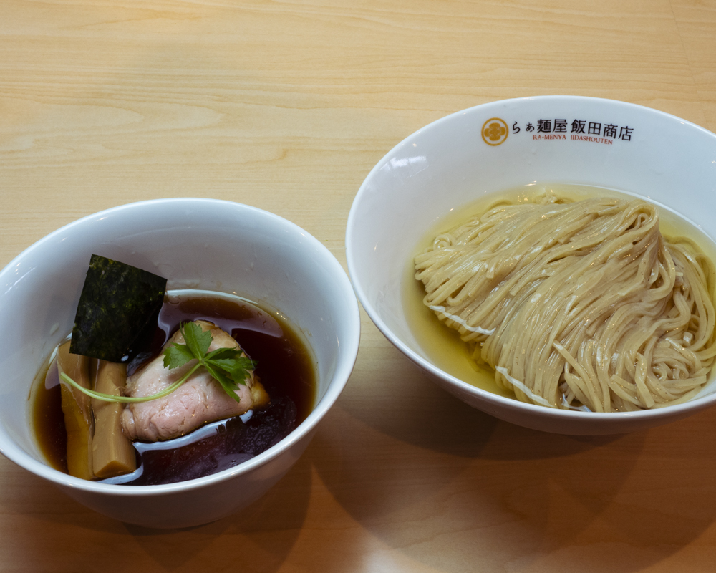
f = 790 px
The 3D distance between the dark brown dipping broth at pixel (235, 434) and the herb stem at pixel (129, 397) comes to 0.048 metres.
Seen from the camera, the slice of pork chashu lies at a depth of 0.344 metres.
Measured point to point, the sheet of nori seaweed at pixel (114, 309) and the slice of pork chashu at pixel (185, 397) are 0.053 metres apart.
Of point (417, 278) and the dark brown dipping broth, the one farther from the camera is point (417, 278).
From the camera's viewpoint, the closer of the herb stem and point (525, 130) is the herb stem.
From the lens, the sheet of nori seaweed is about 0.357 metres away.
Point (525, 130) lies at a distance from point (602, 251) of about 0.085 metres.
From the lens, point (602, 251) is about 0.411 metres away.
